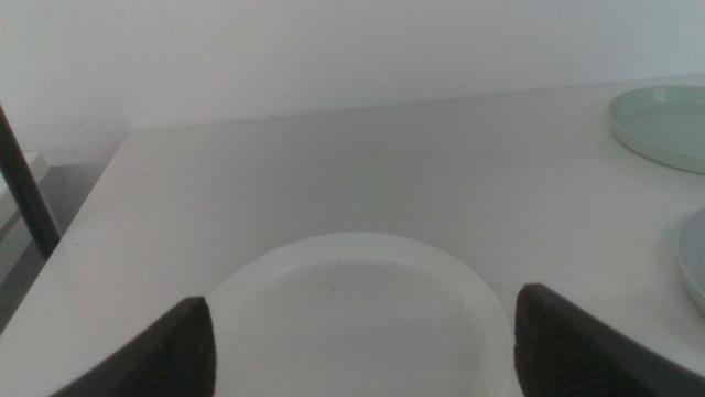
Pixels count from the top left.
camera range to the dark bar at (20, 182) (cm)	40
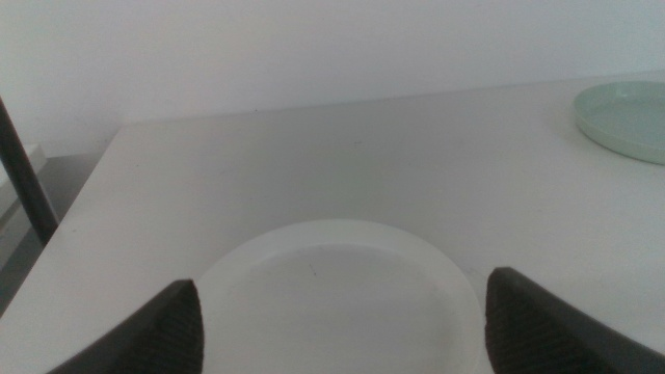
camera range to the dark bar at (35, 203) (cm)	41
